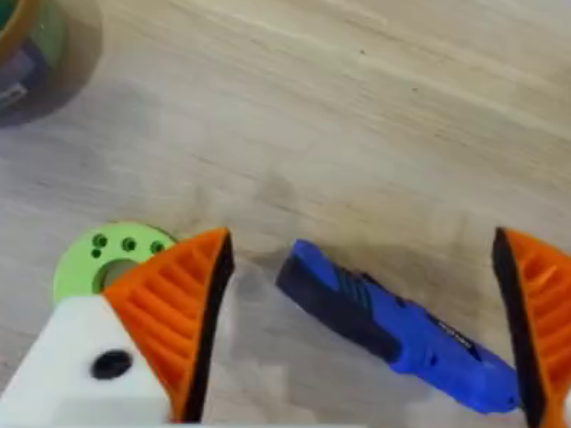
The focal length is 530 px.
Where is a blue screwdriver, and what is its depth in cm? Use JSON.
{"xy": [398, 336], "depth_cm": 36.3}
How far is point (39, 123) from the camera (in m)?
0.39
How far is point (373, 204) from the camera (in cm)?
42.2
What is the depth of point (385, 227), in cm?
42.1
